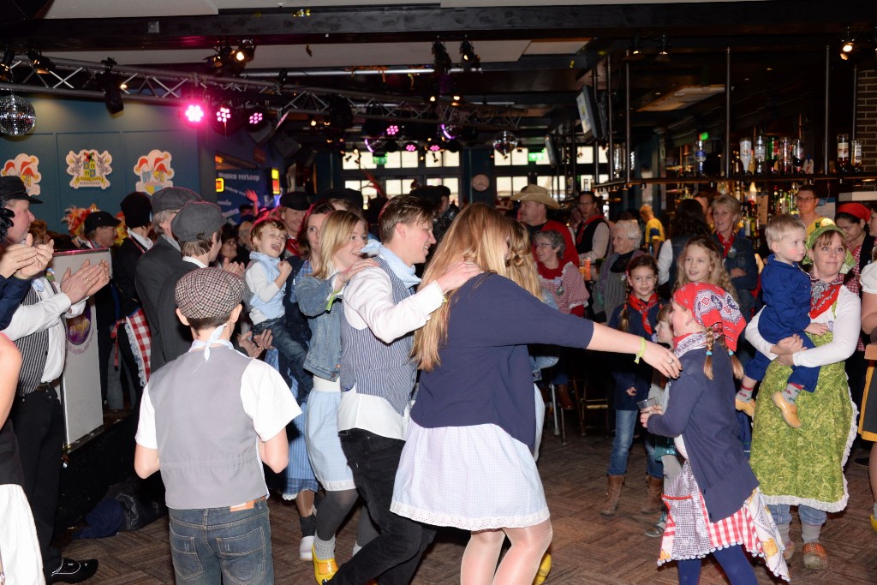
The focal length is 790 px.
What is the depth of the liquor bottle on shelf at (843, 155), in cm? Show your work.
Endpoints: (843, 133), (843, 172)
Physical size ≈ 32.3 cm
Size in the image = 172 - 133 = 39 px
Depth = focal length * physical size / size in the image = 790 * 32.3 / 39 = 654.3 cm
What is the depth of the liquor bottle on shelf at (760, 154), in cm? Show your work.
Endpoints: (759, 135), (759, 173)
Physical size ≈ 32.1 cm
Size in the image = 173 - 135 = 38 px
Depth = focal length * physical size / size in the image = 790 * 32.1 / 38 = 667.3 cm
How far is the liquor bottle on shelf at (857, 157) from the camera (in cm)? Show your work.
Endpoints: (856, 139), (856, 172)
Physical size ≈ 28.5 cm
Size in the image = 172 - 139 = 33 px
Depth = focal length * physical size / size in the image = 790 * 28.5 / 33 = 682.3 cm
